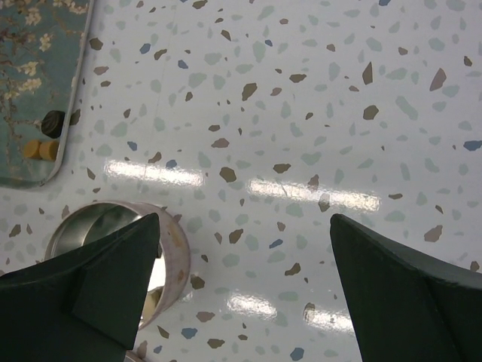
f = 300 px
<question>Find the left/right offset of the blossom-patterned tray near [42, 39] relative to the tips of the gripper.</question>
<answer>My estimate is 0.273 metres left.</answer>
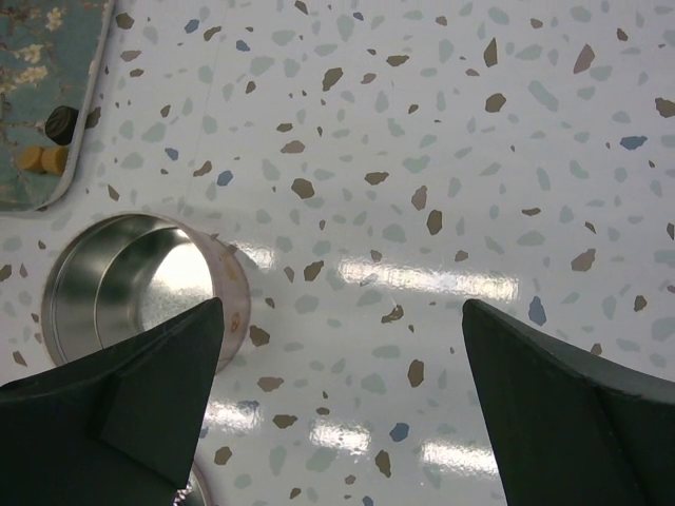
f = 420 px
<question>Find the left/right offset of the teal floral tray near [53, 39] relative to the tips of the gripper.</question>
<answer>My estimate is 0.283 metres left.</answer>
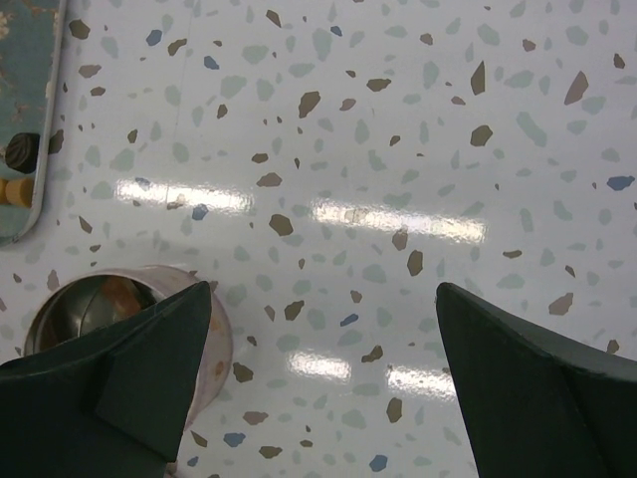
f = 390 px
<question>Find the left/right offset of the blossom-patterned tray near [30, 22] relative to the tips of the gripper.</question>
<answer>My estimate is 0.259 metres left.</answer>
